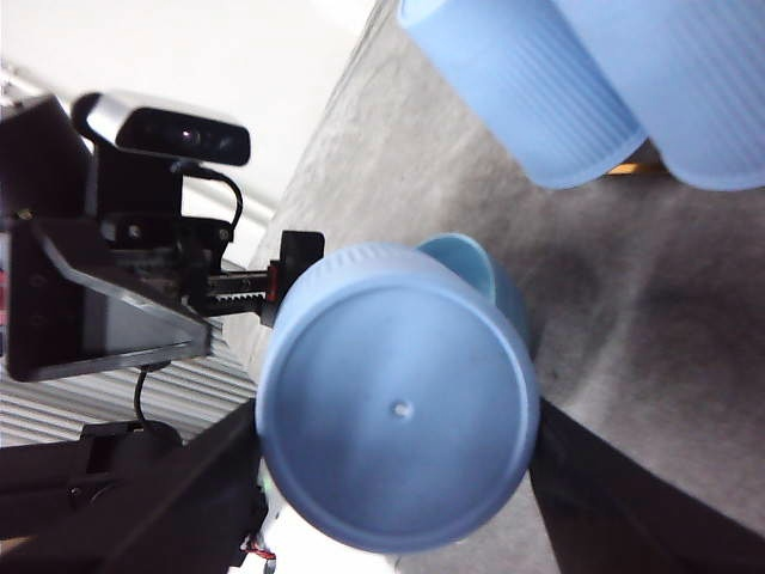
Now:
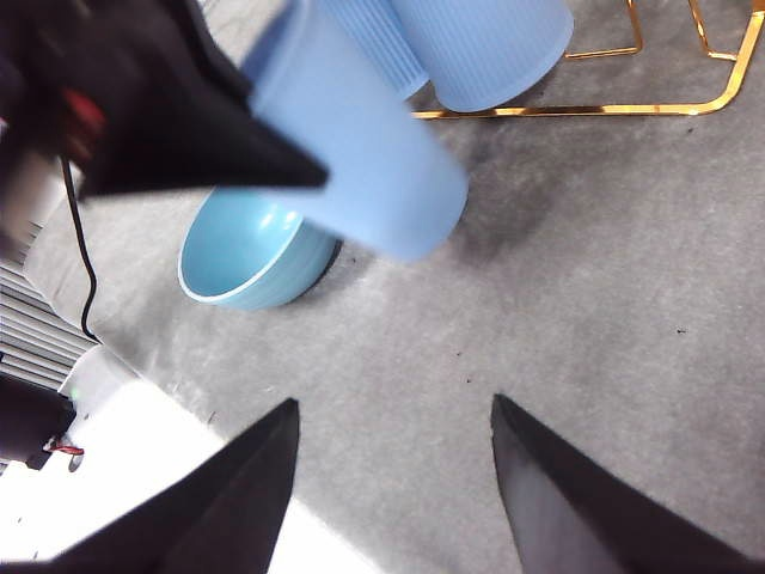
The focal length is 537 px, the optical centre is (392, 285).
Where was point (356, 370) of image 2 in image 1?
hidden
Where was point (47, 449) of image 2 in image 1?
[243, 548]
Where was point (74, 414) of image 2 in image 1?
[266, 510]
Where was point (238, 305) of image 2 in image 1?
hidden
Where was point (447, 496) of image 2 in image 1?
out of view
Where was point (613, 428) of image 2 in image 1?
out of view
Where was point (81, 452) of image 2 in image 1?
[274, 557]
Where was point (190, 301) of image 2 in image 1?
hidden
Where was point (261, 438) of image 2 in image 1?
on the gripper
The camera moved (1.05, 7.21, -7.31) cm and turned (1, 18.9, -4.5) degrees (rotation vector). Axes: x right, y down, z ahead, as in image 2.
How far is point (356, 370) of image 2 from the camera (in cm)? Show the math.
In image 1: hidden, so can't triangulate
Depth ~ 31.8 cm
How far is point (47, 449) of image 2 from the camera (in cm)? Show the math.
In image 1: (243, 548)
Lens distortion: small
Without the rotation = (243, 548) rotated by (-1, -18.9, 4.5) degrees = (-5, 585)
Shift in y = 585 - 449 = 136 px
Pixels from centre = 585 - 285 = 300 px
Depth = (focal length * move down - pixels from centre * move ahead) / shift = (537 * 7.21 - 300 * (-7.31)) / 136 = (3871.77 - (-2193)) / 136 = 6064.77 / 136 = 44.6 cm
